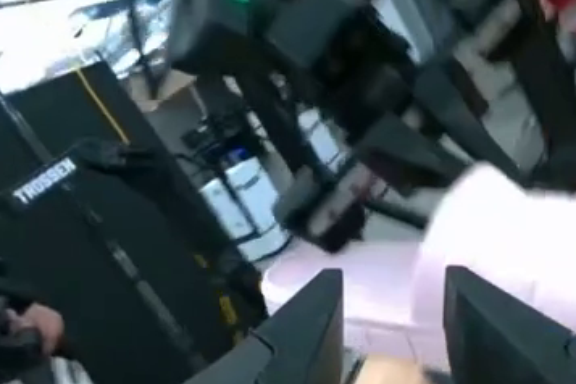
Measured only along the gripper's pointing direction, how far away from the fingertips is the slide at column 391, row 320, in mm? about 103 millimetres
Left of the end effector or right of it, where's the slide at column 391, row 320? right
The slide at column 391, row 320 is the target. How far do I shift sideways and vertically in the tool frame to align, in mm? right: 12 millimetres, then down: 76 millimetres
